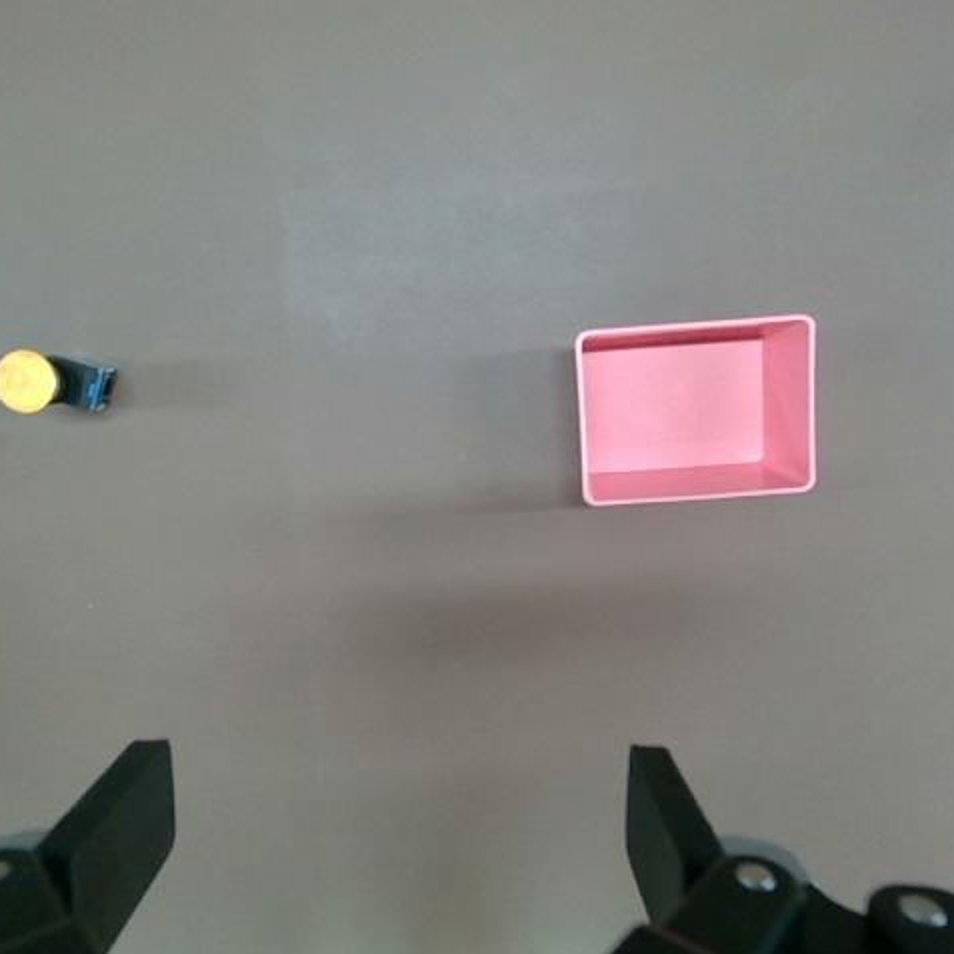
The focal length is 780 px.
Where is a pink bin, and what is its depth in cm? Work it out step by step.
Location: (697, 411)
Endpoints: (580, 418), (813, 403)
Size in the image = √((813 − 580)² + (418 − 403)²) = 233 px
True size ≈ 15.1 cm
Depth = focal length × true size / size in the image = 780 × 15.1 / 233 = 50.5 cm
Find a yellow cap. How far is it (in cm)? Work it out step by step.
Location: (25, 379)
Endpoints: (27, 351), (27, 413)
Size in the image = 413 − 351 = 62 px
True size ≈ 3.8 cm
Depth = focal length × true size / size in the image = 780 × 3.8 / 62 = 47.8 cm
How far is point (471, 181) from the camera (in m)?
0.523
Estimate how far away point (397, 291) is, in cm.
53.7
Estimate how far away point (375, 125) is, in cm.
52.0
